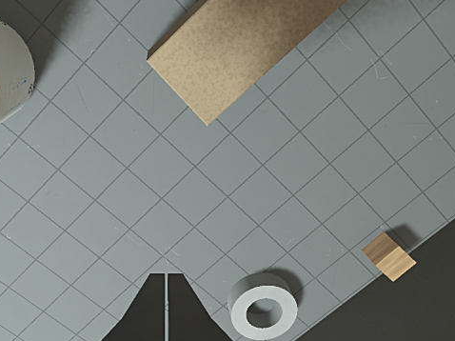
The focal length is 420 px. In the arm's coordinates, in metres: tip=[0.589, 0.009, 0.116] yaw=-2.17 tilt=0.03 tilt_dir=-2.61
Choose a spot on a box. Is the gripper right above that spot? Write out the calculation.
Box: at (231, 47)
Spot straight below the gripper: (160, 149)
Error right in the picture ≈ 0.039 m
Error up in the picture ≈ 0.083 m
Picture right, in the arm's axes = (cos(yaw), sin(yaw)) = (cos(-2.17), sin(-2.17)) = (-0.564, -0.826)
Picture up, in the arm's axes = (-sin(yaw), cos(yaw)) = (0.826, -0.564)
Move = error right × picture right + error up × picture up = 0.039 × (-0.564, -0.826) + 0.083 × (0.826, -0.564) = (0.047, -0.079) m
New position = tip + move = (0.589, 0.009) + (0.047, -0.079) = (0.636, -0.070) m
Length of the move = √(0.047² + (-0.079)²) = 0.092 m
Lined up (within 0.02 m)? 0.092 ≥ 0.02, so no
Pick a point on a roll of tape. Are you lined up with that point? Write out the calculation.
Roll of tape: at (265, 320)
Spot straight below the gripper: (160, 149)
Error right in the picture ≈ 0.092 m
Error up in the picture ≈ -0.160 m
Picture right, in the arm's axes = (cos(yaw), sin(yaw)) = (cos(-2.17), sin(-2.17)) = (-0.564, -0.826)
Picture up, in the arm's axes = (-sin(yaw), cos(yaw)) = (0.826, -0.564)
Move = error right × picture right + error up × picture up = 0.092 × (-0.564, -0.826) + (-0.160) × (0.826, -0.564) = (-0.184, 0.014) m
New position = tip + move = (0.589, 0.009) + (-0.184, 0.014) = (0.405, 0.023) m
Length of the move = √((-0.184)² + 0.014²) = 0.185 m
Lined up (within 0.02 m)? 0.185 ≥ 0.02, so no
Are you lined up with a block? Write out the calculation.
Block: at (388, 256)
Spot straight below the gripper: (160, 149)
Error right in the picture ≈ 0.185 m
Error up in the picture ≈ -0.086 m
Picture right, in the arm's axes = (cos(yaw), sin(yaw)) = (cos(-2.17), sin(-2.17)) = (-0.564, -0.826)
Picture up, in the arm's axes = (-sin(yaw), cos(yaw)) = (0.826, -0.564)
Move = error right × picture right + error up × picture up = 0.185 × (-0.564, -0.826) + (-0.086) × (0.826, -0.564) = (-0.175, -0.104) m
New position = tip + move = (0.589, 0.009) + (-0.175, -0.104) = (0.414, -0.095) m
Length of the move = √((-0.175)² + (-0.104)²) = 0.204 m
Lined up (within 0.02 m)? 0.204 ≥ 0.02, so no
